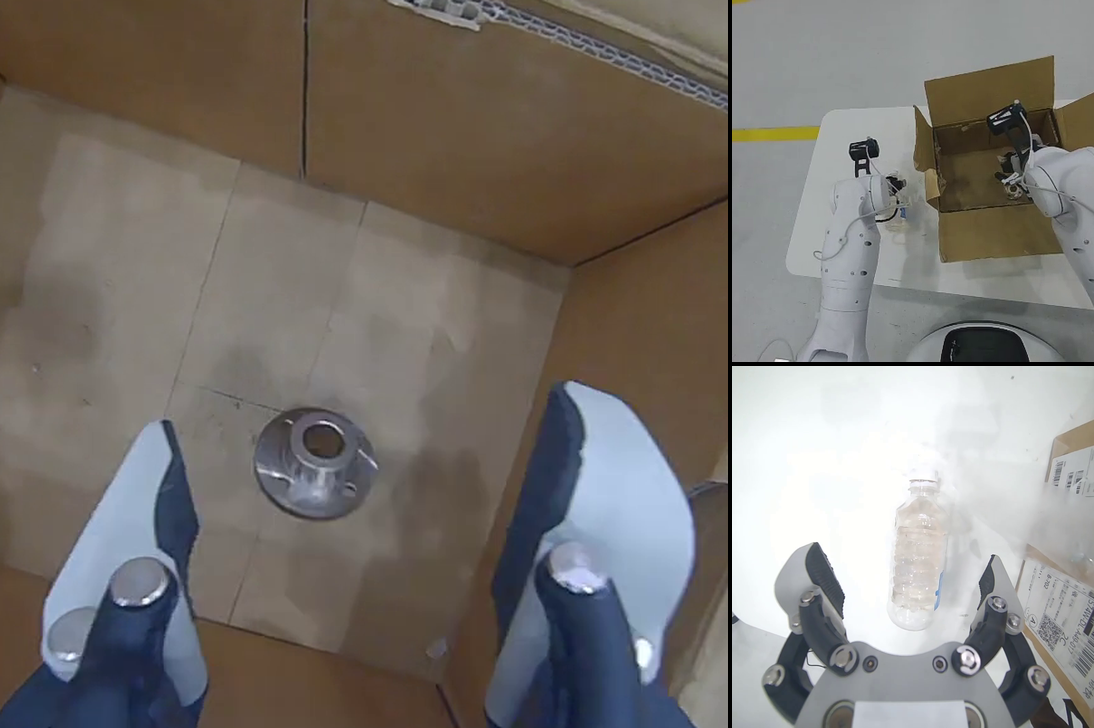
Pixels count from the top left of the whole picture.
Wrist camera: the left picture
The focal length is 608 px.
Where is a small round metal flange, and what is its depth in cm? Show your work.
Location: (315, 462)
Opposite edges: (256, 444), (373, 483)
Apparent span = √((373 - 256)² + (483 - 444)²) = 123 px
Physical span ≈ 6.1 cm
Depth = focal length · physical span / apparent span = 608 · 6.1 / 123 = 30.2 cm
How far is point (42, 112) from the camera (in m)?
0.27
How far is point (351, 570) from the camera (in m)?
0.31
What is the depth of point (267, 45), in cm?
17.8
